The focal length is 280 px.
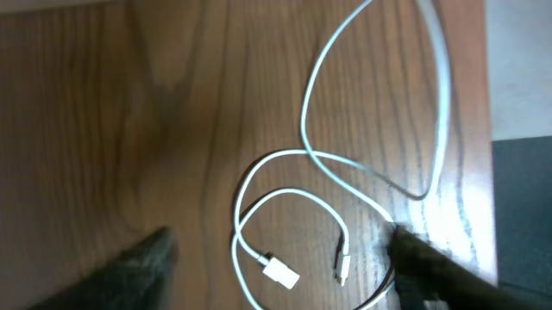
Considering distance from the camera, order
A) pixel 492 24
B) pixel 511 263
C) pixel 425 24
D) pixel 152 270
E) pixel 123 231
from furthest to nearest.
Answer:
pixel 511 263, pixel 492 24, pixel 123 231, pixel 425 24, pixel 152 270

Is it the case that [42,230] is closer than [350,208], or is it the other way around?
[350,208]

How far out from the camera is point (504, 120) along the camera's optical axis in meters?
0.97

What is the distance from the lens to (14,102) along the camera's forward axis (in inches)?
9.01

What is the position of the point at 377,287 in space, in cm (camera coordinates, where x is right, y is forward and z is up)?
(7.9, 21.2, -10.2)

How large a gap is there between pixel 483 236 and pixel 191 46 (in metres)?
0.26

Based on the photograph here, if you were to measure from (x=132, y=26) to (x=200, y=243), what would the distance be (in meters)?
0.18

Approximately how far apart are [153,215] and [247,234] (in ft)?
0.25

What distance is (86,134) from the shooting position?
225mm

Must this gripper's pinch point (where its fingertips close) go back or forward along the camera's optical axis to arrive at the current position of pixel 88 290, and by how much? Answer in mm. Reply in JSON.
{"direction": "back", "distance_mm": 36}

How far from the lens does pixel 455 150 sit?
0.665 feet

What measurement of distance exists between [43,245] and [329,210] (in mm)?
238

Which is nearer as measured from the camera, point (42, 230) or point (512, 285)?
point (42, 230)

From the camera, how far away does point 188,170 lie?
22.0 centimetres

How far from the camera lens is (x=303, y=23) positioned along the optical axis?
207 millimetres

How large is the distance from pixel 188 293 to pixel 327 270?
112 mm

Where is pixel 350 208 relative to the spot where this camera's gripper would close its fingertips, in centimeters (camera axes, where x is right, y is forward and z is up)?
(5.8, 11.6, -0.7)

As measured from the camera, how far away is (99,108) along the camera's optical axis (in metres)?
0.22

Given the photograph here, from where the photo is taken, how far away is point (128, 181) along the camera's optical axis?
22.4 cm

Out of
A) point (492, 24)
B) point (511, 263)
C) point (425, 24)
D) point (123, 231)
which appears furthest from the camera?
point (511, 263)

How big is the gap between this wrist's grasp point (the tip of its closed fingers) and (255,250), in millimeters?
130

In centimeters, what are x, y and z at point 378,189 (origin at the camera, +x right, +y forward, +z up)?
(7.8, 20.8, -2.6)

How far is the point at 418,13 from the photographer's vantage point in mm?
200

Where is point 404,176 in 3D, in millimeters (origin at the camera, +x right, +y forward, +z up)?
(97, 206, -17)

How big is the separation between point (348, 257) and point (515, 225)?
1.19 meters

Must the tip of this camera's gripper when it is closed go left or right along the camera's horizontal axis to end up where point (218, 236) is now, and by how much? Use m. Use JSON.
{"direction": "left", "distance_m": 0.043}
